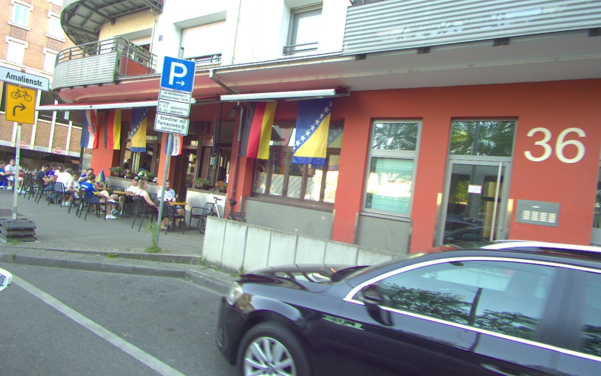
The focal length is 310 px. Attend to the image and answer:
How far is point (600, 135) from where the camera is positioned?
16.3 ft

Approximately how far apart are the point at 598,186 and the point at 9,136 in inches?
1553

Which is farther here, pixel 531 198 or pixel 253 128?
pixel 253 128

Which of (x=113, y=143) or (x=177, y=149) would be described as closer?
(x=177, y=149)

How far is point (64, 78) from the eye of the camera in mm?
10592

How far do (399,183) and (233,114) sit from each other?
5.01 meters

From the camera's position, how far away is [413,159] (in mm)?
6449

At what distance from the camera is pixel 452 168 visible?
6.10 m

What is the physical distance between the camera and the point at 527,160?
5.41 metres

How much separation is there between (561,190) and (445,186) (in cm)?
178

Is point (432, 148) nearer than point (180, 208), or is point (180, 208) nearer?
point (432, 148)

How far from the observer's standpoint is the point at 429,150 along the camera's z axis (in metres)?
6.20

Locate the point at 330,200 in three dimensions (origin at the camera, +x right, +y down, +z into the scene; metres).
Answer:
(0.71, 0.09, 7.63)

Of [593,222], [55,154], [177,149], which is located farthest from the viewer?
[55,154]

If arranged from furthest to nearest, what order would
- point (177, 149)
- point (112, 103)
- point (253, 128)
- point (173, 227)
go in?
1. point (112, 103)
2. point (177, 149)
3. point (173, 227)
4. point (253, 128)

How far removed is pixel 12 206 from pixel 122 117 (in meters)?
4.35

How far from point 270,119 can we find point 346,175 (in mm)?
2469

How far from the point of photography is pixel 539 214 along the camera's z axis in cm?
529

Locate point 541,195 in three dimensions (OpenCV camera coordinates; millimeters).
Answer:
(4119, -13, 5307)

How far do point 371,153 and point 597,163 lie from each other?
12.4 feet

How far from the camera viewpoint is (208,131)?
32.9 feet

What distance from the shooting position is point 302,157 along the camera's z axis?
7.36 meters

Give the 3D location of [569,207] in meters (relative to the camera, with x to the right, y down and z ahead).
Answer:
(4.43, 0.18, 5.11)
